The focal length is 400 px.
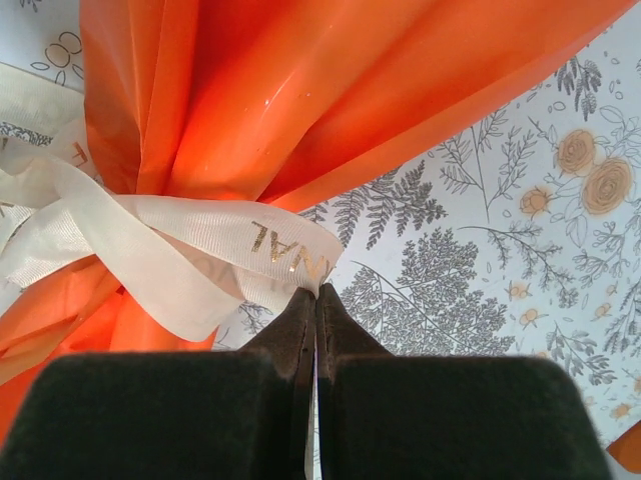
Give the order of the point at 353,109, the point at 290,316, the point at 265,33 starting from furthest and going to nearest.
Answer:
the point at 353,109 → the point at 265,33 → the point at 290,316

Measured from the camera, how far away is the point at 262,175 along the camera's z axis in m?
0.144

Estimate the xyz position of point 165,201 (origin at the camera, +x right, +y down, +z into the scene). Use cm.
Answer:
(-5.2, -1.2, 13.1)

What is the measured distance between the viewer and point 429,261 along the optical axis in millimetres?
256

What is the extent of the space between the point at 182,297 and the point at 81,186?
0.168 ft

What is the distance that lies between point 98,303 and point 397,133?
0.468 feet

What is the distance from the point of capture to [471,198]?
24.6 centimetres

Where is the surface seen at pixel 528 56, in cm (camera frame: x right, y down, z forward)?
(8.6, -7.6, 16.3)

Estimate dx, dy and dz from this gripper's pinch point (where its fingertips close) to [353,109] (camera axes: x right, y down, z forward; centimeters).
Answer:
(1.4, -7.0, 0.7)

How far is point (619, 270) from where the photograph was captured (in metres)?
0.299

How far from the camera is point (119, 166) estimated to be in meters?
0.158

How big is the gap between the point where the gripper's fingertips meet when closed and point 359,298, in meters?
0.111

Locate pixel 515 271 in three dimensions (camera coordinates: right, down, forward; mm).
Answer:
(136, 23, 276)

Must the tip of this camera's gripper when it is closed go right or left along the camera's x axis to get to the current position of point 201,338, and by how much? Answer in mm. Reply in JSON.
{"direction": "left", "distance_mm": 45}

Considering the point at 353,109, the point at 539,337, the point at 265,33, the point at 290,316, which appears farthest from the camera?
the point at 539,337

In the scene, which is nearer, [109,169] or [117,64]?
[117,64]

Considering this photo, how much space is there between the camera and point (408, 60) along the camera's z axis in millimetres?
151

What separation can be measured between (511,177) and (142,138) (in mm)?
212

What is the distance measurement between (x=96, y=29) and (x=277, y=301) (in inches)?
4.53

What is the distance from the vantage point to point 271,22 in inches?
4.89

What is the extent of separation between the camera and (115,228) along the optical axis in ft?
0.437

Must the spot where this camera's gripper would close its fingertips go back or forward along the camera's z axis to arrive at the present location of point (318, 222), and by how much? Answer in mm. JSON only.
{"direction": "forward", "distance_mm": 80}

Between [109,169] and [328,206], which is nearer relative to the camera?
[109,169]

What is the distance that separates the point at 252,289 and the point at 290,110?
0.065 metres

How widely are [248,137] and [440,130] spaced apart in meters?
0.088

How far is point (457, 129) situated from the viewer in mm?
180

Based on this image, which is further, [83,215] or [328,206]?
[328,206]
